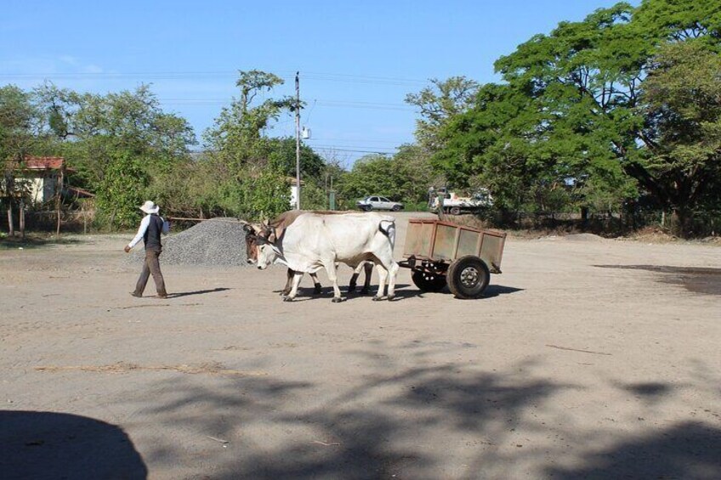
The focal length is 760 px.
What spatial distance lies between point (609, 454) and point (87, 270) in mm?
18433

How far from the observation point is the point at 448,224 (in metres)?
15.9

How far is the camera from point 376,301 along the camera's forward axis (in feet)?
50.6

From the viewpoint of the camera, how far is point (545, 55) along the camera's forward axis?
144ft

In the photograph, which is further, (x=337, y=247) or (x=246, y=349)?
(x=337, y=247)

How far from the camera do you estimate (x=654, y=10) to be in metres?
42.7

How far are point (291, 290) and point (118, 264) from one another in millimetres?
10260

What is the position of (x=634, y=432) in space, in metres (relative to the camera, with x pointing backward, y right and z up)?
(-6.61, 2.39, -1.68)

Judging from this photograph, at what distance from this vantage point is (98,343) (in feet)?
33.6

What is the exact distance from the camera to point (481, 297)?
16.3 meters

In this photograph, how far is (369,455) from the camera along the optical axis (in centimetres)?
586

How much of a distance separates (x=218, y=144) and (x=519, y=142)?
877 inches

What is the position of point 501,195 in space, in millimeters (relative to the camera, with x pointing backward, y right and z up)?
(-50250, 9337, 2934)

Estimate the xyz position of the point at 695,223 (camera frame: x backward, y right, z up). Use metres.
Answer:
(-43.25, 19.11, 0.97)

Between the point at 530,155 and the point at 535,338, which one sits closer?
the point at 535,338

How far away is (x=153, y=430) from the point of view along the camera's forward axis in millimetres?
6316

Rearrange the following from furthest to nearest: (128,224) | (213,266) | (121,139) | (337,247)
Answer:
(121,139) → (128,224) → (213,266) → (337,247)

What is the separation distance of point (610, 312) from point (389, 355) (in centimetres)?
623

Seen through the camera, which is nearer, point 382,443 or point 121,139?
point 382,443

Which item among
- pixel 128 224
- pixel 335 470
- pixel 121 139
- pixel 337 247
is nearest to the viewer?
pixel 335 470

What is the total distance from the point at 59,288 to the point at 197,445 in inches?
480

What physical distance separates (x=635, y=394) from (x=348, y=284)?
38.6 ft

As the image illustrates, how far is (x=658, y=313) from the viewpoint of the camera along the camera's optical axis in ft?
46.4
